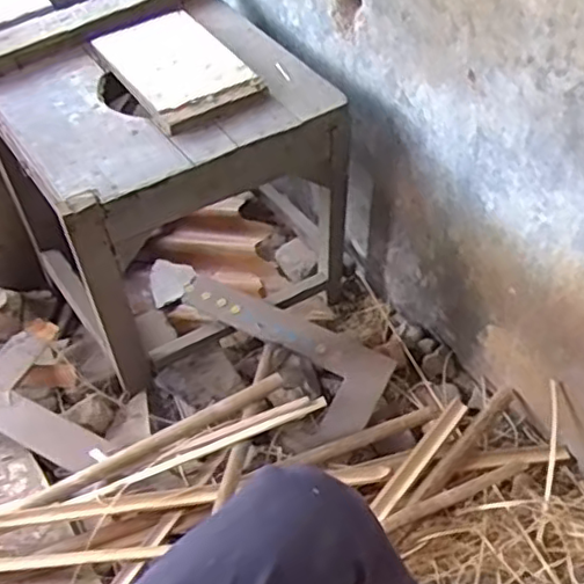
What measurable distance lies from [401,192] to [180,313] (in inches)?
18.08

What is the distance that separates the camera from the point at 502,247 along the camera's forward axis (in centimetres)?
95.9

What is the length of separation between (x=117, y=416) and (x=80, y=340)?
0.189 metres

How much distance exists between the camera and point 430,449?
1.030 meters

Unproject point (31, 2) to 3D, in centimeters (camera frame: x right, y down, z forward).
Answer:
(-44.5, -49.5, 126.2)

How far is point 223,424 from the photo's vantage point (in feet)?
3.397

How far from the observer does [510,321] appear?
101.9 centimetres

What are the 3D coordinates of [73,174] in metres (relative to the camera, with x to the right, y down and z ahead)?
(-0.276, -0.148, 0.924)

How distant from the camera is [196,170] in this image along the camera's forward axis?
916 mm

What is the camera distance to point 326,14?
103.7 cm

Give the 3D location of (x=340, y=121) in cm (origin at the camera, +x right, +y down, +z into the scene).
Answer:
(6.6, -23.3, 99.1)

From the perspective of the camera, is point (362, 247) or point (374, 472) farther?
point (362, 247)

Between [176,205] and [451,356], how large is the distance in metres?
0.513

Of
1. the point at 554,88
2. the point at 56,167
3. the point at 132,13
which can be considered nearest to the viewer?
the point at 554,88

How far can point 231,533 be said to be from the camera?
486mm

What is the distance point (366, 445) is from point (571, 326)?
0.342 metres

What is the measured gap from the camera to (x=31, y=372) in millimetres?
1168

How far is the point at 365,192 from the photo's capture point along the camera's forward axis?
119.5 cm

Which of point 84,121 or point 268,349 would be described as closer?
point 84,121

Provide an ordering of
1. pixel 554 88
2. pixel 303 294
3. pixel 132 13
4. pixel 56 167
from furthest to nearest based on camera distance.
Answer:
pixel 303 294, pixel 132 13, pixel 56 167, pixel 554 88

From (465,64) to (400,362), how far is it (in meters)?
0.506

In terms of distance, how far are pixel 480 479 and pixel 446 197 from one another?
0.395 meters

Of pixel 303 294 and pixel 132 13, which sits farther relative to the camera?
pixel 303 294
